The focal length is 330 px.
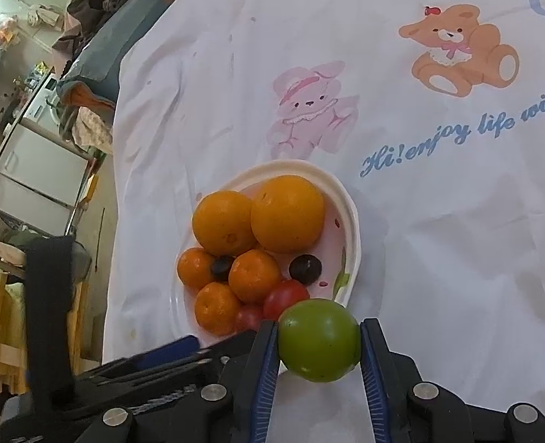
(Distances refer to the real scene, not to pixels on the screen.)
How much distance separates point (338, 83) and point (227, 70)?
21.5 cm

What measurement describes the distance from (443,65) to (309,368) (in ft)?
0.92

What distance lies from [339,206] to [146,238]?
248mm

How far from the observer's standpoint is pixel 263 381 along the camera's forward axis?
85 millimetres

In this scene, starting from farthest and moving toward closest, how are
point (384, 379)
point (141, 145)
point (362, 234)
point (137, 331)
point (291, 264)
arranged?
point (141, 145)
point (137, 331)
point (291, 264)
point (362, 234)
point (384, 379)

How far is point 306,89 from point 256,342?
31.6 centimetres

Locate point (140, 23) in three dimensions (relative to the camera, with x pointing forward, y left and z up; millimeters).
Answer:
(623, 314, 448)

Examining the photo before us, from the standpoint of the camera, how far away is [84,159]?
8.191 feet

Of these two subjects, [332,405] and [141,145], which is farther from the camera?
[141,145]

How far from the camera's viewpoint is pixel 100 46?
519 mm

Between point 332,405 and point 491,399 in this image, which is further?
point 332,405

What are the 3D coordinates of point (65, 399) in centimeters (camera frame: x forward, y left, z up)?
(11.3, 9.6, -7.6)

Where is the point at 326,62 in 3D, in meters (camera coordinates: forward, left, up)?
(0.353, -0.057, 0.185)

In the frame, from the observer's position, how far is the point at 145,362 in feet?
0.72

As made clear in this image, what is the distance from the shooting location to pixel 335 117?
1.014 feet

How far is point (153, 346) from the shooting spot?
1.032 feet

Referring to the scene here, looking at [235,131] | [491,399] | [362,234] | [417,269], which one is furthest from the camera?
[235,131]

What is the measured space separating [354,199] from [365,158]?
0.124ft

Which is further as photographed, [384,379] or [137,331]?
[137,331]

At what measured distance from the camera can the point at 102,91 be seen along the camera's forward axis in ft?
1.69

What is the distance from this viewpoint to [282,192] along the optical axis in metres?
0.25

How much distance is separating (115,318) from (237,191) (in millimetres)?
210

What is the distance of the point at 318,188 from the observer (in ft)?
0.89
